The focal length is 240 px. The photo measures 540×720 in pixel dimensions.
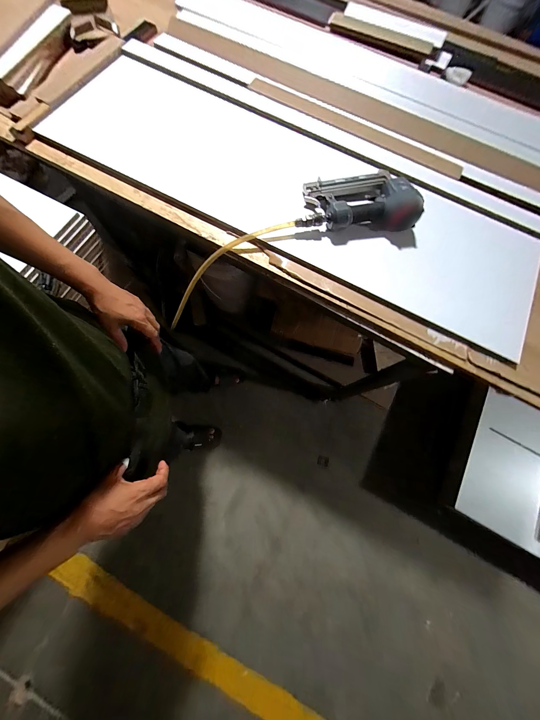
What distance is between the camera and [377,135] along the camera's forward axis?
642 millimetres

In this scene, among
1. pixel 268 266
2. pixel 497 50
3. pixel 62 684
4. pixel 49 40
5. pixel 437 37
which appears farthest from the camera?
pixel 62 684

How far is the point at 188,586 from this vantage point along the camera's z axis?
1.09 meters

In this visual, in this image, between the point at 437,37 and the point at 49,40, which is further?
the point at 437,37

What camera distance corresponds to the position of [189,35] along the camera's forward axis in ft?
2.27

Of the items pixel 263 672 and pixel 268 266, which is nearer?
pixel 268 266

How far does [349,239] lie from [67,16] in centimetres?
96.2

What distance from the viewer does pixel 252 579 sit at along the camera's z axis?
1110mm

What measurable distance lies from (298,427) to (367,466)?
382mm

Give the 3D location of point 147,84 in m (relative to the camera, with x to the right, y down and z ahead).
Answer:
(-0.355, -0.800, 0.710)

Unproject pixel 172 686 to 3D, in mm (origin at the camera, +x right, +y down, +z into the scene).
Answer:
(-438, 1465, 1098)

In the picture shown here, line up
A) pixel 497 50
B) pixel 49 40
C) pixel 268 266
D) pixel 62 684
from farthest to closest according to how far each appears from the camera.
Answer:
pixel 62 684 → pixel 497 50 → pixel 49 40 → pixel 268 266

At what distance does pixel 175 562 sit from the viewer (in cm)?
109.8

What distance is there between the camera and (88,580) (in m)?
1.02

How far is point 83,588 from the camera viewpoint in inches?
39.61

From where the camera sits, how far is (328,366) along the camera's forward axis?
1.16 meters

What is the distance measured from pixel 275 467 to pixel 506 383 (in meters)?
0.96

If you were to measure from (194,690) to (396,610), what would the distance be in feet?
3.38

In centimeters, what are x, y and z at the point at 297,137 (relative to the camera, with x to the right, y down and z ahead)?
(7.5, -61.6, 67.6)

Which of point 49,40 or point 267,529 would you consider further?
point 267,529

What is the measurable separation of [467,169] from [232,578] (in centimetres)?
171.0

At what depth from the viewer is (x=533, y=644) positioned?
1047 mm

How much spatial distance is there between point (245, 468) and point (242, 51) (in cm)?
148.8
